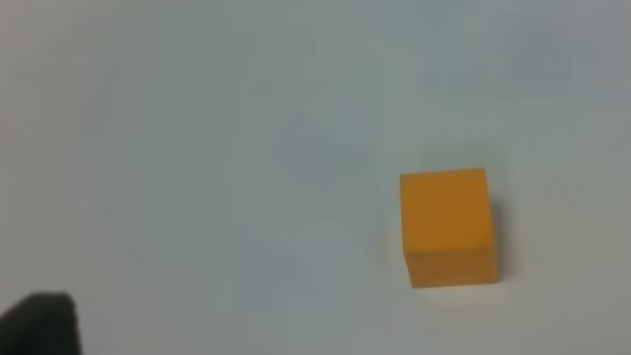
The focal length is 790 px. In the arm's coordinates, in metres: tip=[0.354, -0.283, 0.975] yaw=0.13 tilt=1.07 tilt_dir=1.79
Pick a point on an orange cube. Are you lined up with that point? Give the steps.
Orange cube: at (449, 225)
Spot straight below the gripper: below the picture
Gap right in the picture ≈ 0.019 m
Gap up in the picture ≈ 0.135 m
Picture right, in the arm's axes = (cos(yaw), sin(yaw)) = (cos(0.13), sin(0.13)) = (0.992, 0.130)
Picture up, in the arm's axes = (-sin(yaw), cos(yaw)) = (-0.130, 0.992)
Move = gap right * picture right + gap up * picture up = 0.019 * (0.992, 0.130) + 0.135 * (-0.130, 0.992) = (0.001, 0.136) m
New position = tip + move = (0.354, -0.283) + (0.001, 0.136) = (0.355, -0.147) m
Length of the move = sqrt(0.001^2 + 0.136^2) = 0.136 m
Lined up (within 0.02 m)? 0.136 >= 0.02, so no
